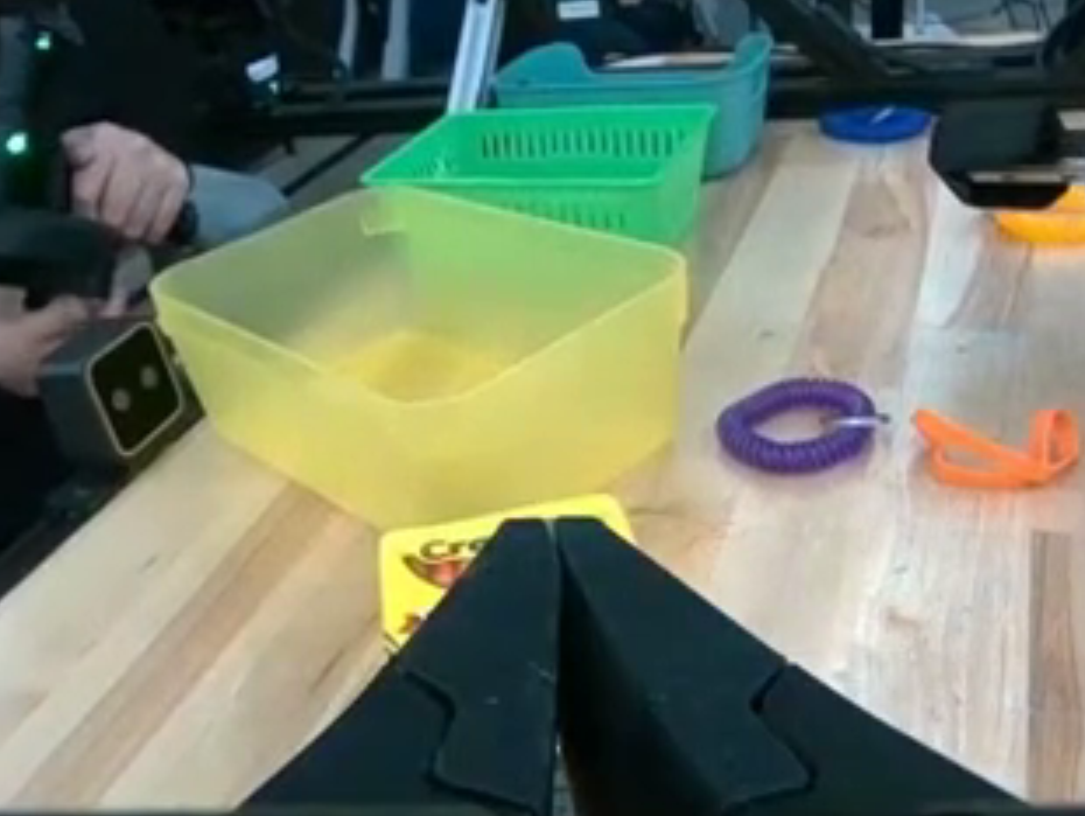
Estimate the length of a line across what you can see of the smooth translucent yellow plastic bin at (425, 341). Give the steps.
Actual span ≈ 18.9 cm
Opposite edges: (194, 383), (684, 321)
Span in the image = √((684 - 194)² + (383 - 321)²) = 494 px
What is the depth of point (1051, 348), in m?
0.427
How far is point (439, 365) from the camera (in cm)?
49.3
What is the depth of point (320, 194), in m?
0.762
